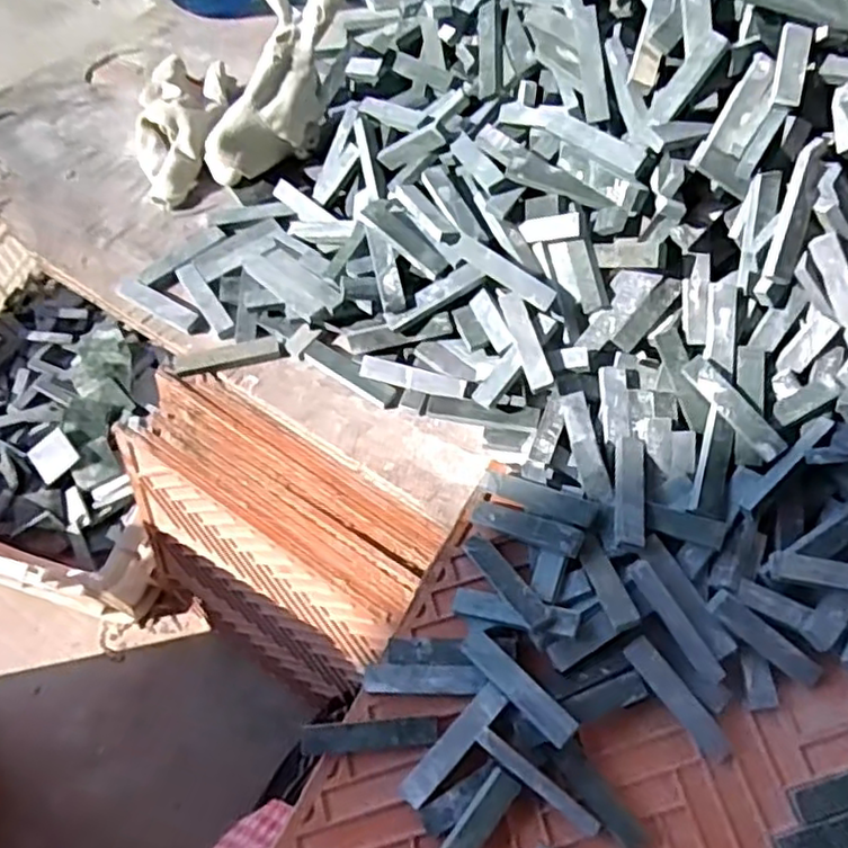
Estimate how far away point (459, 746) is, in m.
0.338
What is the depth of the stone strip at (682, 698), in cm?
34.5
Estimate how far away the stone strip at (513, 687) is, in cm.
34.2
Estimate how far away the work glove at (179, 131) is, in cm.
54.1
